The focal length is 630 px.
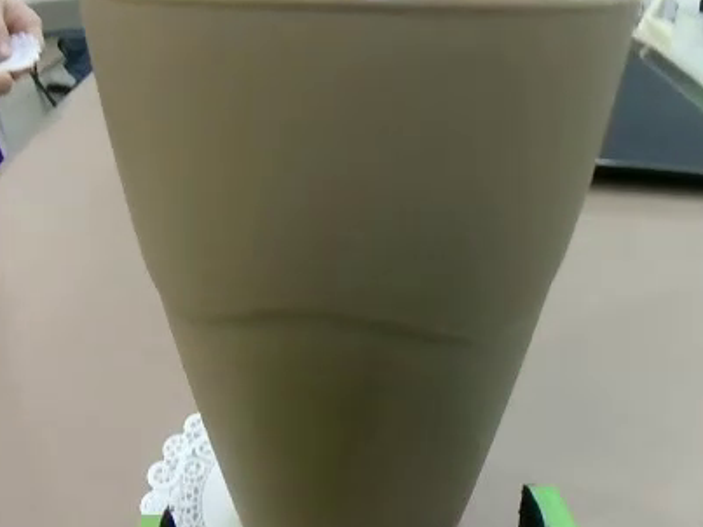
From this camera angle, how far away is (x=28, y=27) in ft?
1.61

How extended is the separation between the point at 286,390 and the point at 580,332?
0.18m

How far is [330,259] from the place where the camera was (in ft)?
0.26

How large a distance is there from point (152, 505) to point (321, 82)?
0.16 meters

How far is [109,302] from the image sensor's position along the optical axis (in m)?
0.26

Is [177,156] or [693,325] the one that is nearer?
[177,156]

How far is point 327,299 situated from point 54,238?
0.865 ft

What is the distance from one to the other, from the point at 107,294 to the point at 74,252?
4.2cm

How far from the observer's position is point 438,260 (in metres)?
0.08

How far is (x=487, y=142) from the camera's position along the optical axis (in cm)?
7.1

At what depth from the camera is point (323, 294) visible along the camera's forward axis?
83 mm

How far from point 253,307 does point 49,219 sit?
27.5 cm

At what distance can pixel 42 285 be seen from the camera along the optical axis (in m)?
0.27

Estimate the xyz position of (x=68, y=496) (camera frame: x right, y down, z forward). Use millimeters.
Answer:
(-91, 74, 180)

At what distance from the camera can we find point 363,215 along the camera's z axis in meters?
0.07

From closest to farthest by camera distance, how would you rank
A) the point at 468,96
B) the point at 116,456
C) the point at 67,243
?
1. the point at 468,96
2. the point at 116,456
3. the point at 67,243

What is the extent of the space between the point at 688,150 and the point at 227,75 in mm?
414

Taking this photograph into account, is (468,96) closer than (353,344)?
Yes

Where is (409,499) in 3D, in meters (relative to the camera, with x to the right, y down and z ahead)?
(0.012, 0.047, 0.120)

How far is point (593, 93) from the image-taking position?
0.251 feet

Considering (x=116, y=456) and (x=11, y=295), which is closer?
(x=116, y=456)

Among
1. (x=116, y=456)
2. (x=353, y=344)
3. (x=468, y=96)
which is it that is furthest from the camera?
(x=116, y=456)

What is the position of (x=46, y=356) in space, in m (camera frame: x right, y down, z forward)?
(-0.122, 0.036, 0.231)
